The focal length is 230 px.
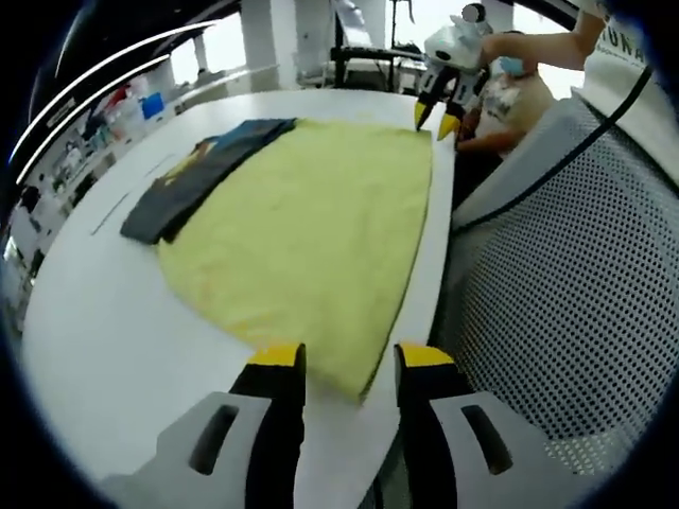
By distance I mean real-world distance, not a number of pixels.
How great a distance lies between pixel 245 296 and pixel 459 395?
0.488 ft

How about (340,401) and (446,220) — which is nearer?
(340,401)

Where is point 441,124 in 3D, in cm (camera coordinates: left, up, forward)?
(-13.9, 18.9, 27.9)

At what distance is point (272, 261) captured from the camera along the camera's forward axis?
0.172 meters

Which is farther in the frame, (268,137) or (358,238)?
(268,137)

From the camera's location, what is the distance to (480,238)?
159 millimetres

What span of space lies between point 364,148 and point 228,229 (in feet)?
0.659

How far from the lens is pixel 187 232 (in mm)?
197

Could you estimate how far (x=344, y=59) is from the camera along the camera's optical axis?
2.057ft

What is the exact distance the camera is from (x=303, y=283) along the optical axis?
0.159 metres

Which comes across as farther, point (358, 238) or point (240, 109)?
point (240, 109)

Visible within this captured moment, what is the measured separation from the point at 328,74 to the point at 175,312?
2.602m

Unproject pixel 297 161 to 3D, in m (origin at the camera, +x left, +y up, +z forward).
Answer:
(0.066, 0.114, 0.269)

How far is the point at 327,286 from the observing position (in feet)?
0.513

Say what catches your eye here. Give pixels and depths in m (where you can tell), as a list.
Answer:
- dark shirt (202, 170): 0.279 m
- yellow cloth (318, 233): 0.188 m
- white table (127, 329)

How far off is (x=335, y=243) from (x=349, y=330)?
0.239 feet

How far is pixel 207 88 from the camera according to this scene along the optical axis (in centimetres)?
174.8

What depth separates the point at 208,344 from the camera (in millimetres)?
129
